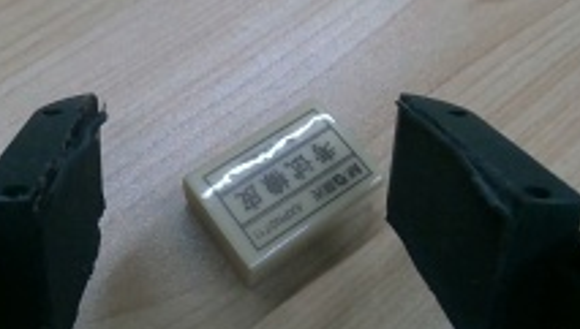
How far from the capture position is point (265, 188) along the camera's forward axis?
11.5 cm

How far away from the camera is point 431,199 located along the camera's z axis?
90mm

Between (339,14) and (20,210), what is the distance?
0.349ft

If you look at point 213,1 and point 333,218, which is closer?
point 333,218

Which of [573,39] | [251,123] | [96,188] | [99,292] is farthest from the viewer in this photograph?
[573,39]

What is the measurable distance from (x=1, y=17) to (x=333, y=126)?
0.089m

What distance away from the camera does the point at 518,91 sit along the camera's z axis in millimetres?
148

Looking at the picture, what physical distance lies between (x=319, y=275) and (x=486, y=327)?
47 millimetres

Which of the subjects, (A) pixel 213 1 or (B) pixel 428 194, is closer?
(B) pixel 428 194

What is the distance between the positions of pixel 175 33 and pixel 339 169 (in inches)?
2.21

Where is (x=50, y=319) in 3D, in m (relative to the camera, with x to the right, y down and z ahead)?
(-0.030, 0.019, 0.071)

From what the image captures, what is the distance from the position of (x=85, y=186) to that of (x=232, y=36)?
0.236ft

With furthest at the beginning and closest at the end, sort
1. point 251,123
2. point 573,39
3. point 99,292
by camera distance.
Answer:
point 573,39 > point 251,123 > point 99,292

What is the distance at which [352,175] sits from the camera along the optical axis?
4.66 inches

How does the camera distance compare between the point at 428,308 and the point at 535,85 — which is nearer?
the point at 428,308

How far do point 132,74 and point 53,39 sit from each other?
0.023 m

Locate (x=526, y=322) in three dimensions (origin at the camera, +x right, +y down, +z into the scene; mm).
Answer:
(28, 19, 79)

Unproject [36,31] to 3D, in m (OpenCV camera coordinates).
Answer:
(-0.063, -0.033, 0.139)

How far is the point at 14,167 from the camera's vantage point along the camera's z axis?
7.1cm

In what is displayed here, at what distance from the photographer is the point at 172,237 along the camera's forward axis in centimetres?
12.2

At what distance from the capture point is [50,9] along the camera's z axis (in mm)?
142

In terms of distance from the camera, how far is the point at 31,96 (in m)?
0.131

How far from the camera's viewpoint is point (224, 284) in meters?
0.119
